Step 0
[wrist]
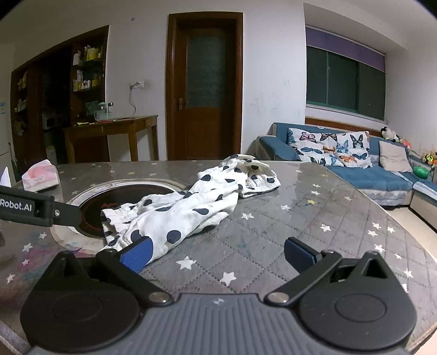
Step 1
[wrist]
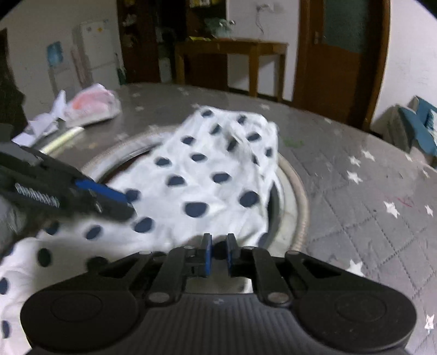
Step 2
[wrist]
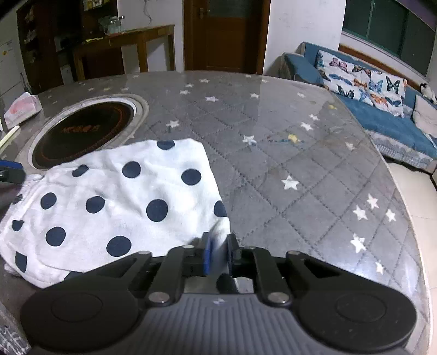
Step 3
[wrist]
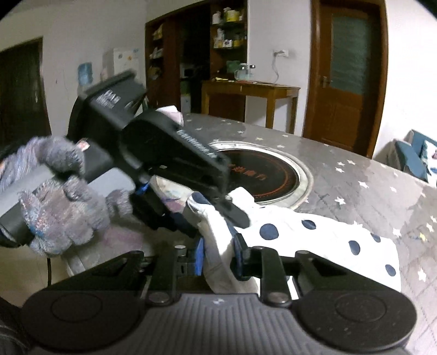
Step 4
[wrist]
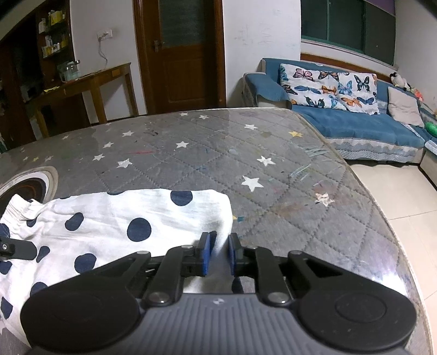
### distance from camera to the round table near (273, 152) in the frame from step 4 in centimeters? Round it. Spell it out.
Thirty centimetres.

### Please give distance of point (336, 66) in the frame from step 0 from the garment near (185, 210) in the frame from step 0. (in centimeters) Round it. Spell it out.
Three hundred sixty centimetres.

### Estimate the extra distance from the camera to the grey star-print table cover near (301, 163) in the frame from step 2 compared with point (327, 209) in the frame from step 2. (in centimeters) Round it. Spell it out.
Five centimetres.

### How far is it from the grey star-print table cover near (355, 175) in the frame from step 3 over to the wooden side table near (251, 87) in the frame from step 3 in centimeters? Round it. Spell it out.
One hundred forty-one centimetres.

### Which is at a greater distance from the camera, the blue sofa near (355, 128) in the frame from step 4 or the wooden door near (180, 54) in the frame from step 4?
The wooden door.

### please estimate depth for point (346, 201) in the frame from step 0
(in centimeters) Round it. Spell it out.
Forty-three centimetres.

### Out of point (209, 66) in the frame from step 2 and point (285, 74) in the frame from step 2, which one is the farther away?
Point (209, 66) in the frame from step 2.

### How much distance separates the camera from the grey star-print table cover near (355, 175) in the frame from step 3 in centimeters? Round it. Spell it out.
Forty-one centimetres.

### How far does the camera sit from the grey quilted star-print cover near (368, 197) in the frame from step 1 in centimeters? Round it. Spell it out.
Twenty-one centimetres.

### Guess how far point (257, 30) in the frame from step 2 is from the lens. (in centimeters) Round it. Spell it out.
One hundred seventy-four centimetres.

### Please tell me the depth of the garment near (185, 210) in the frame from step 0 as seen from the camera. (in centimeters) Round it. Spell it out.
Twenty-eight centimetres.

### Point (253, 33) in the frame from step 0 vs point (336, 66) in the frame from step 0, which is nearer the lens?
Point (253, 33) in the frame from step 0.

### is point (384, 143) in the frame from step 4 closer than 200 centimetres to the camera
Yes.

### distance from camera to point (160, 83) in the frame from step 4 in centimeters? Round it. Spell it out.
Two hundred five centimetres.

